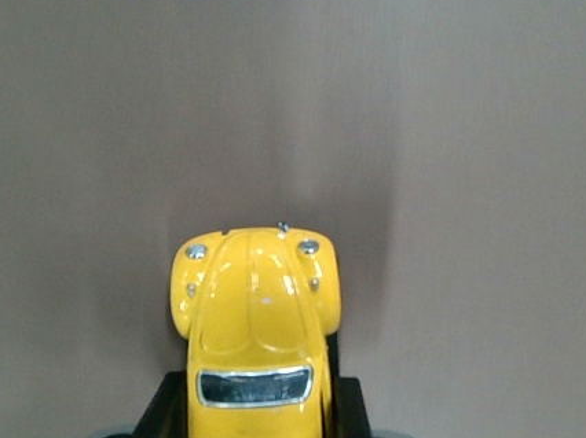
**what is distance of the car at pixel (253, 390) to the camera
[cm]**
The car at pixel (253, 390) sits about 13.1 cm away.

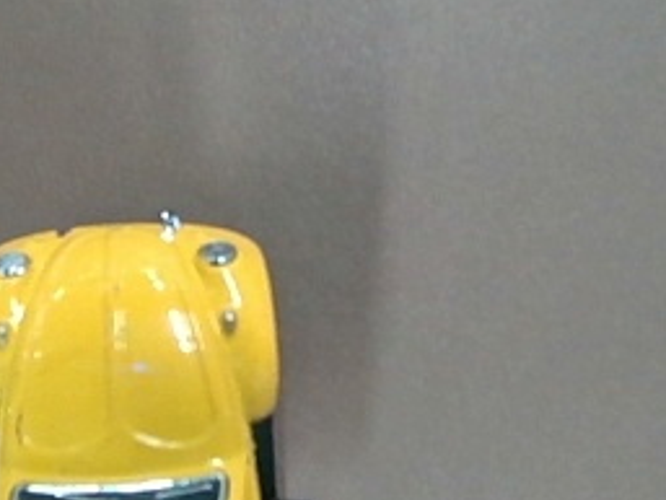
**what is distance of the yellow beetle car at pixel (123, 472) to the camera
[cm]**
The yellow beetle car at pixel (123, 472) sits about 13.2 cm away.

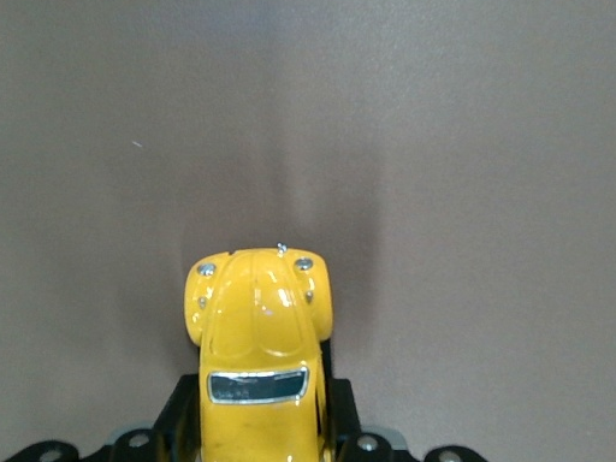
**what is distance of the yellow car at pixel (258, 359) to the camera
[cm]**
The yellow car at pixel (258, 359) sits about 13.1 cm away.

